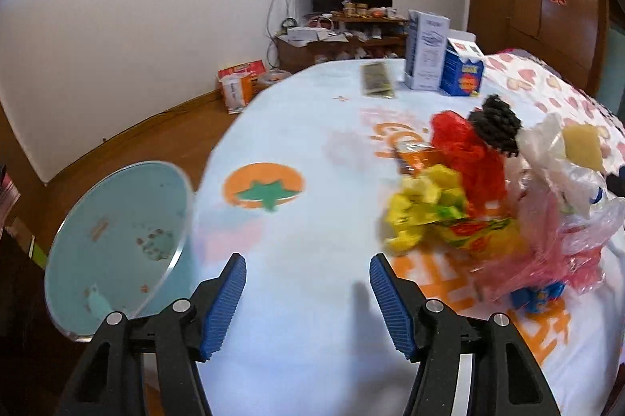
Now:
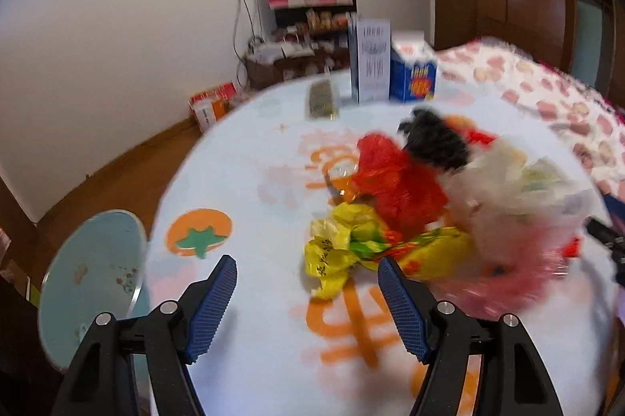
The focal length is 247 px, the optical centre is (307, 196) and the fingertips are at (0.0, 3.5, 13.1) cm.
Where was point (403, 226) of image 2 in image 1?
[477, 201]
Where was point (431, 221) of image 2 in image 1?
[499, 200]
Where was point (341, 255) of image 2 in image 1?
[424, 211]
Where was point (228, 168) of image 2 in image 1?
[291, 128]
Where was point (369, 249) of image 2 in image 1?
[451, 214]
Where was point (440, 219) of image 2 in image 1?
[504, 199]
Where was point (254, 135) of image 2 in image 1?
[315, 102]
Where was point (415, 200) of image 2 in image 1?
[487, 178]
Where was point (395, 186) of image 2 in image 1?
[470, 162]
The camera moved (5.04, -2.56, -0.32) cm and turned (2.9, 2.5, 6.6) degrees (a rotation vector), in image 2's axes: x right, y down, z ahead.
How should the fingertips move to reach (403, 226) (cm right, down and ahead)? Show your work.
Match in image 1: (477, 201)
Lens distortion: too large to triangulate
Depth ~ 15.8 cm
Right of the camera ~ 6.6 cm
Down from the camera ~ 2.0 cm
From the fingertips = (right, down, depth) - fingertips = (6.6, 2.0, 15.8) - (0.0, 3.5, 13.1) = (6.6, -1.5, 2.7) cm
Between the fingers? no
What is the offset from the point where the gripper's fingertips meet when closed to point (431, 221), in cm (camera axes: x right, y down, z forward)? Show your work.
Match in image 1: (499, 200)
Lens distortion: too large to triangulate
Depth ~ 16.1 cm
Right of the camera ~ 9.0 cm
Down from the camera ~ 1.8 cm
From the fingertips = (right, down, depth) - fingertips = (9.0, 1.8, 16.1) - (0.0, 3.5, 13.1) = (9.0, -1.7, 3.0) cm
Between the fingers? no
